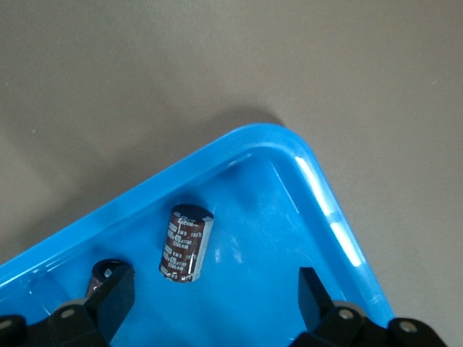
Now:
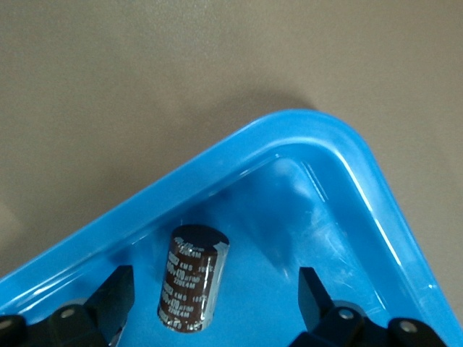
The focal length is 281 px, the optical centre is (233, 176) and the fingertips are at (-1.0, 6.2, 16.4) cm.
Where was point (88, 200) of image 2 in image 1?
[106, 184]
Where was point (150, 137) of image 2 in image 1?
[156, 137]
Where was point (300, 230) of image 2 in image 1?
[268, 211]
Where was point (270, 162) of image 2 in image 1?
[245, 159]
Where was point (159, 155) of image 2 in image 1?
[162, 151]
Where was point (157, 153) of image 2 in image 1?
[161, 150]
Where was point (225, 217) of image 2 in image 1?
[211, 198]
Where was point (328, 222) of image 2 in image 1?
[288, 205]
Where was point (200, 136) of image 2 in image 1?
[194, 138]
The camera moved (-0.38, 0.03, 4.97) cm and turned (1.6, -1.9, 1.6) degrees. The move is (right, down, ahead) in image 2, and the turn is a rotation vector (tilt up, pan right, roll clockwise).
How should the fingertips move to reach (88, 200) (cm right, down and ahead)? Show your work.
In image 1: (106, 184)
Lens distortion: small
With the camera's turn undone = (106, 184) rotated by (-1.6, 1.9, -1.6) degrees = (117, 195)
Disparity in x = 117 - 88 = 29 px
Pixels from centre = 117 - 233 = -116 px
Depth = (focal length * move right - pixels from centre * move ahead) / disparity = (281 * (-0.38) - (-116) * 4.97) / 29 = (-106.78 - (-576.52)) / 29 = 469.74 / 29 = 16.2 cm
Right of the camera = (x - centre x) * depth / focal length = (88 - 233) * 16.2 / 281 = -8.4 cm
Down from the camera = (y - centre y) * depth / focal length = (200 - 176) * 16.2 / 281 = 1.4 cm
Offset = (right, down, depth) - fingertips = (-8.4, 1.4, 16.2) - (-1.0, 6.2, 16.4) = (-7.4, -4.8, -0.2) cm
Between the fingers? no
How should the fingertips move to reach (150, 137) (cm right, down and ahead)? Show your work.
In image 1: (156, 137)
Lens distortion: small
With the camera's turn undone = (156, 137) rotated by (-1.6, 1.9, -1.6) degrees = (165, 147)
Disparity in x = 165 - 150 = 15 px
Pixels from centre = 165 - 233 = -68 px
Depth = (focal length * move right - pixels from centre * move ahead) / disparity = (281 * (-0.38) - (-68) * 4.97) / 15 = (-106.78 - (-337.96)) / 15 = 231.18 / 15 = 15.4 cm
Right of the camera = (x - centre x) * depth / focal length = (150 - 233) * 15.4 / 281 = -4.5 cm
Down from the camera = (y - centre y) * depth / focal length = (137 - 176) * 15.4 / 281 = -2.1 cm
Offset = (right, down, depth) - fingertips = (-4.5, -2.1, 15.4) - (-1.0, 6.2, 16.4) = (-3.5, -8.3, -1.0) cm
Between the fingers? no
